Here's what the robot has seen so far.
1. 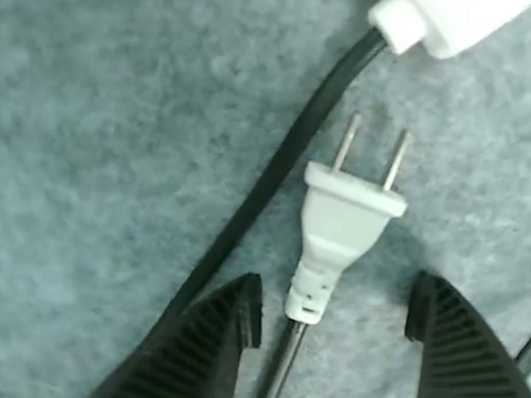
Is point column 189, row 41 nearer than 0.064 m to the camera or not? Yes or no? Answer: No
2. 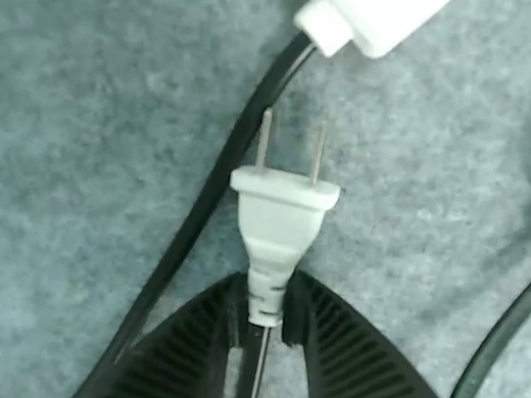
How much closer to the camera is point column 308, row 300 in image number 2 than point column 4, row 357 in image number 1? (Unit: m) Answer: 0.025 m
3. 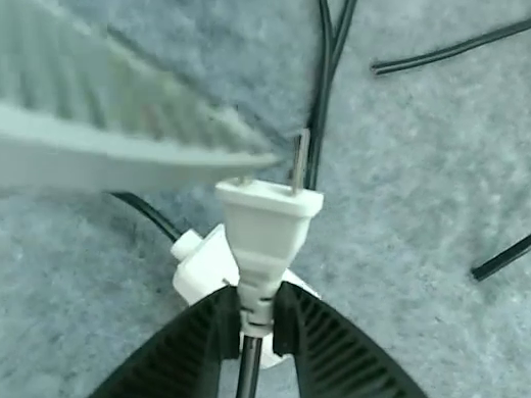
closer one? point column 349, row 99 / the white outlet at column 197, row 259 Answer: The white outlet at column 197, row 259
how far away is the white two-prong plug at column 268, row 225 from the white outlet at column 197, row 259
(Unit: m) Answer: 0.064 m
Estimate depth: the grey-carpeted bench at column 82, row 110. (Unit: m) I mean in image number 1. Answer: 0.112 m
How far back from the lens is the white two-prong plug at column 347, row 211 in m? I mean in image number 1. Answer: 0.102 m
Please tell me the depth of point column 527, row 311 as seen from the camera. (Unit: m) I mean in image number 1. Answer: 0.112 m
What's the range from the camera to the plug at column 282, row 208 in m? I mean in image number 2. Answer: 0.095 m
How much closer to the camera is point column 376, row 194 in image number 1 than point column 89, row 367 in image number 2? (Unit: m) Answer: 0.021 m
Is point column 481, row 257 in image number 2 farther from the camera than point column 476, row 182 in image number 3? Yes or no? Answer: No
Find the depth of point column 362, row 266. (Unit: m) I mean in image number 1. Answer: 0.113 m
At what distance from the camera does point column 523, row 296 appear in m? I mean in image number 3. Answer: 0.188 m
